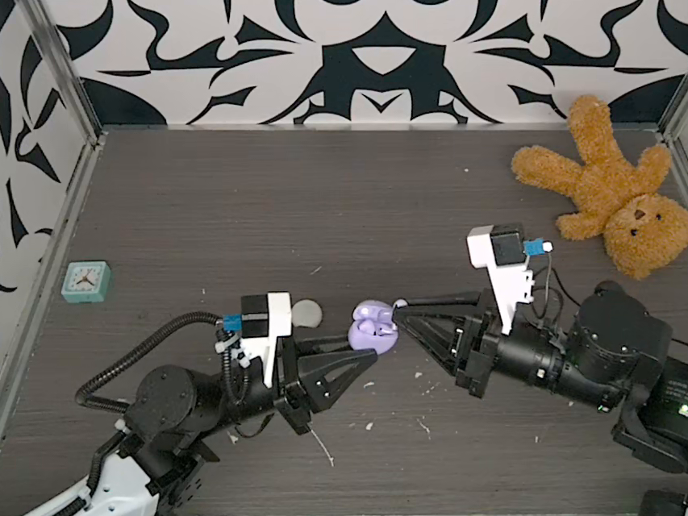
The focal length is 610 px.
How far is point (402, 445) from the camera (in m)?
0.85
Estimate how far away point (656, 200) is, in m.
1.00
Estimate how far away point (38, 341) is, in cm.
95.9
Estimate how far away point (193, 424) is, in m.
0.54
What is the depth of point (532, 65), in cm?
118.8
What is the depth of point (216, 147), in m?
1.23
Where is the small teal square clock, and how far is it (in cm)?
(89, 280), 99.0 cm
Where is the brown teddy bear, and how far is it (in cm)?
(646, 233), 98.1 cm
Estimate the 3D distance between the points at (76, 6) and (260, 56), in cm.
32.7
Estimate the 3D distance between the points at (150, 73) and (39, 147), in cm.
24.1
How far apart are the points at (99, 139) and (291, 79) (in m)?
0.42
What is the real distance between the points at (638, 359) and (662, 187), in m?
0.66
